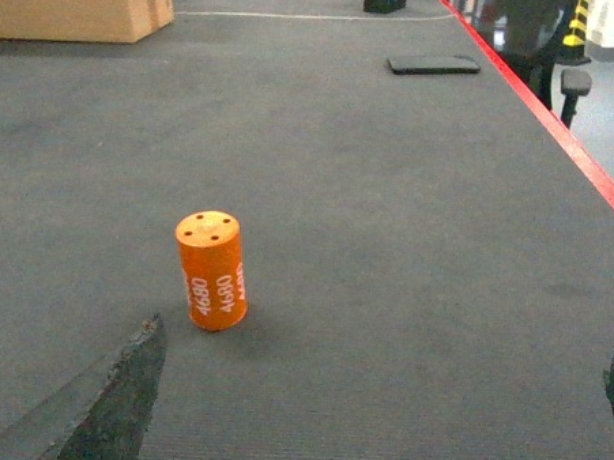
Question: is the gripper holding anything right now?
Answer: no, nothing

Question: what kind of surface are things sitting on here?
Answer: they're on a flat, dark grey surface.

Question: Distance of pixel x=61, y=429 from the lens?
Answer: Roughly 2.9 inches

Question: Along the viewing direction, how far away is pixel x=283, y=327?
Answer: Roughly 16.6 inches

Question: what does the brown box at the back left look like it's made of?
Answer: it looks like it's made of cardboard.

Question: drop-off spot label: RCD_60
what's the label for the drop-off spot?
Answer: RCD_60

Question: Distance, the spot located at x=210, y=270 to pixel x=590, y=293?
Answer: Roughly 12.6 inches

